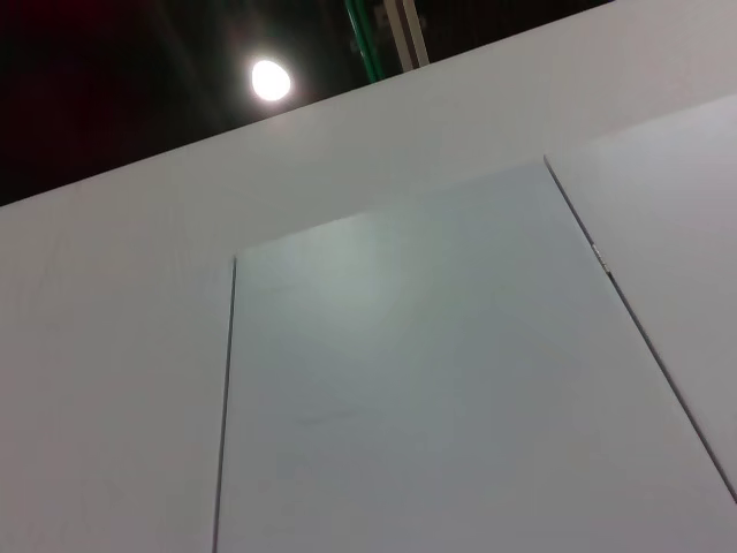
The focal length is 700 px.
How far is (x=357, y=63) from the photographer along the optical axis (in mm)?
2955

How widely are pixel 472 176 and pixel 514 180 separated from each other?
5.7 cm

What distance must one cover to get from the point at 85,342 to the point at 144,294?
9.0 cm

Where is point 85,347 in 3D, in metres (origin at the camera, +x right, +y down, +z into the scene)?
(-0.349, 0.083, 0.845)

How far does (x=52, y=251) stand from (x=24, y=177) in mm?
2213

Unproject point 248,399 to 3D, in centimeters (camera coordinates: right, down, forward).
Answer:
(-12.8, 12.1, 69.9)

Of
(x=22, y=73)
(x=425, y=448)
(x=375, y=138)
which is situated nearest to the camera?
(x=425, y=448)

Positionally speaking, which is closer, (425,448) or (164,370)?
(425,448)

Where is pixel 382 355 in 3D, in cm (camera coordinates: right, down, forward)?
(0.7, 7.7, 69.0)

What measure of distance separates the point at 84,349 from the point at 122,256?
0.589ft

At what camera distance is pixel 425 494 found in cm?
56.3

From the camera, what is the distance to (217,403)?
708 mm

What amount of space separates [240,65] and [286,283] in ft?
7.871

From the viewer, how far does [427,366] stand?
0.661 m

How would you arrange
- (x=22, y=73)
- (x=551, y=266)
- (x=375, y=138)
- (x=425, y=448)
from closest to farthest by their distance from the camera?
(x=425, y=448) → (x=551, y=266) → (x=375, y=138) → (x=22, y=73)

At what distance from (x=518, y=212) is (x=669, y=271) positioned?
0.612ft

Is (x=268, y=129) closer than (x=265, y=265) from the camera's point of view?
No

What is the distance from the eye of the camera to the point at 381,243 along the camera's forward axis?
0.826m

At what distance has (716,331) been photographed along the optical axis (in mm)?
597

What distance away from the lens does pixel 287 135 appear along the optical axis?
110.9 centimetres

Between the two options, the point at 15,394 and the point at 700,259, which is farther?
the point at 15,394

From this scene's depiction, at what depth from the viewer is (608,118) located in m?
0.880

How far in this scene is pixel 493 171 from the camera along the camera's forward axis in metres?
0.869
